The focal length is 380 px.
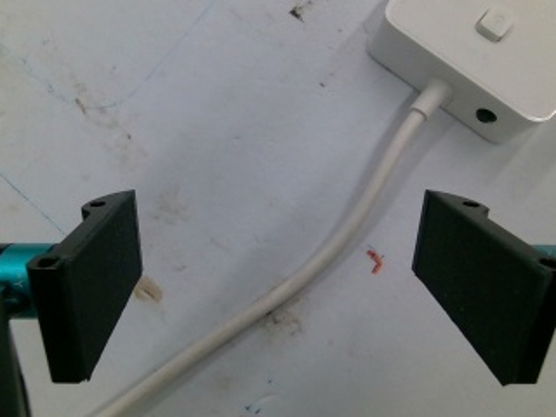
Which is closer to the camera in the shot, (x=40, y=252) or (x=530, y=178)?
(x=40, y=252)

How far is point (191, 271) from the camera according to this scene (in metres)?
0.186

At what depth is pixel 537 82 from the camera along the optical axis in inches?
6.71

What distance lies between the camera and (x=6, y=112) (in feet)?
0.640

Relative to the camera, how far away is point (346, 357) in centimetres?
18.3

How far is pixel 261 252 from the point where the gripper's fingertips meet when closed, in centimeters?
7.6

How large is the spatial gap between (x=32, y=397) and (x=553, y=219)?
0.270m

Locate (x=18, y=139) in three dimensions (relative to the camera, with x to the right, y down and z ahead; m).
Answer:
(-0.142, -0.038, 0.193)

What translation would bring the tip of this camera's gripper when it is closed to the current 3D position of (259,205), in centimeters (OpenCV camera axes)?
(-0.9, -0.9, 7.7)

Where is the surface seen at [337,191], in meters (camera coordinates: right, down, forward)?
(0.029, -0.008, 0.192)

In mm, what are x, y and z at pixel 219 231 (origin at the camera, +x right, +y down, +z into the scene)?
(-30, 12, 189)

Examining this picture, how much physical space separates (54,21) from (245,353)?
20.9 cm

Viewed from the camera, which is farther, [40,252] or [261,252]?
[261,252]

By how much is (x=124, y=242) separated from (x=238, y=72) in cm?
13.3

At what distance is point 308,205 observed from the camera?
0.191 metres

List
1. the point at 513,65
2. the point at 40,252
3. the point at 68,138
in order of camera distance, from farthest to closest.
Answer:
the point at 68,138 → the point at 513,65 → the point at 40,252

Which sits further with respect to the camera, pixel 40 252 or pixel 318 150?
pixel 318 150

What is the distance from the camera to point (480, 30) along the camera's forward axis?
17.2cm

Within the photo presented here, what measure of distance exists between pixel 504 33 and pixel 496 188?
7.0 cm

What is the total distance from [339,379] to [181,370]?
0.248ft

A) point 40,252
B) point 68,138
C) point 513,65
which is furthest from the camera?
point 68,138

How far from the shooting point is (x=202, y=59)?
0.656 ft

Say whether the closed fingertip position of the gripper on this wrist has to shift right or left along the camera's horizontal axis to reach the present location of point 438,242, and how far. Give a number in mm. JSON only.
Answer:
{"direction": "right", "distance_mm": 43}

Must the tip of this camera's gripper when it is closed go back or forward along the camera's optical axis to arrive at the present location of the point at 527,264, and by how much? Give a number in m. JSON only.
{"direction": "back", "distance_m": 0.041}

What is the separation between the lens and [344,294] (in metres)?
0.186

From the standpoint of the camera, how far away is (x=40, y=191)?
0.190 m

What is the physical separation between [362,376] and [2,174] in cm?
21.2
